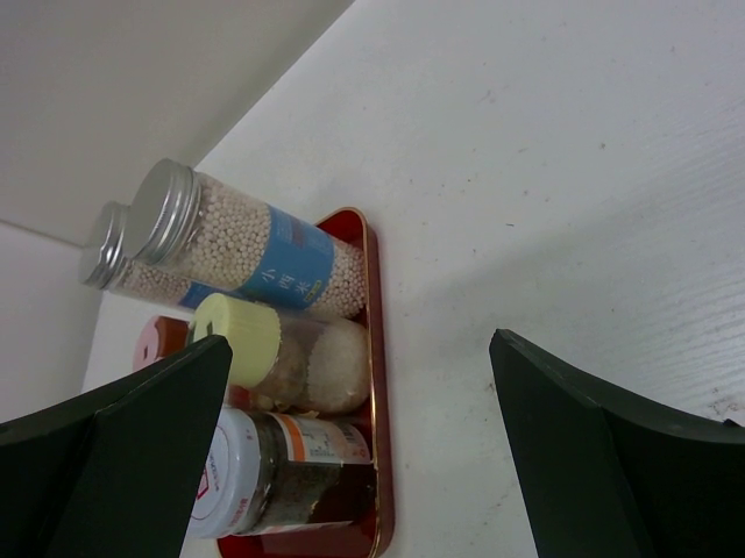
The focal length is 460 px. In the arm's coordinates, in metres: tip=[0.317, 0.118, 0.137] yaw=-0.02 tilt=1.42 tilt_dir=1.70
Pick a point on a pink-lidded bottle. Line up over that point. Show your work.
Pink-lidded bottle: at (149, 340)
Spot straight below the gripper: (531, 400)
Error right in the image ≈ -0.196 m
Error up in the image ≈ 0.055 m
Image right, in the arm's axes = (cos(yaw), sin(yaw)) = (cos(-0.02), sin(-0.02)) = (1.000, -0.020)
Image up, in the arm's axes = (-sin(yaw), cos(yaw)) = (0.020, 1.000)
Move = error right · image right + error up · image up = -0.196 · (1.000, -0.020) + 0.055 · (0.020, 1.000) = (-0.195, 0.059) m
New position = tip + move = (0.317, 0.118) + (-0.195, 0.059) = (0.122, 0.177) m
Distance to move = √((-0.195)² + 0.059²) = 0.204 m
Lined up before moving (within 0.02 m)? 0.204 ≥ 0.02, so no
